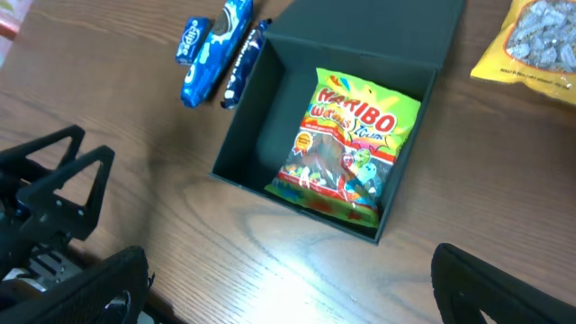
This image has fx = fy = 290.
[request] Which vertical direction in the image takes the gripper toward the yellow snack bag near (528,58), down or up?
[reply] up
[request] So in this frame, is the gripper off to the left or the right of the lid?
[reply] left
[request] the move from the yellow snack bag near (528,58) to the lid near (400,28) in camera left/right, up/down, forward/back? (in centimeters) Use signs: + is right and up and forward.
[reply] (-12.7, +3.9, +1.9)
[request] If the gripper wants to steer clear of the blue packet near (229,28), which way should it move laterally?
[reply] right
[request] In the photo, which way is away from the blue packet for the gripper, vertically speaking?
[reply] down
